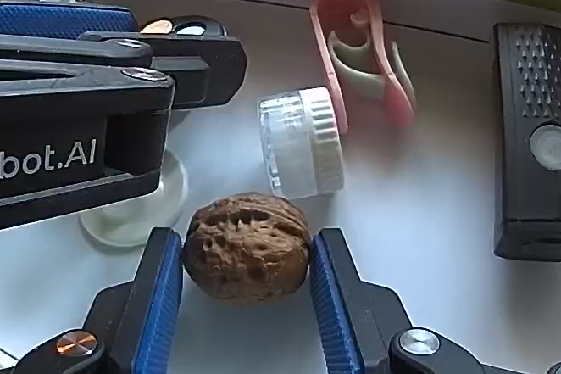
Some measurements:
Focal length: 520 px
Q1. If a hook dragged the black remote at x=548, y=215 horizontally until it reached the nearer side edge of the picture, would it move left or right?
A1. right

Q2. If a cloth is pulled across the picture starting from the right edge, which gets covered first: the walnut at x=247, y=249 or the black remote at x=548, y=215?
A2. the black remote

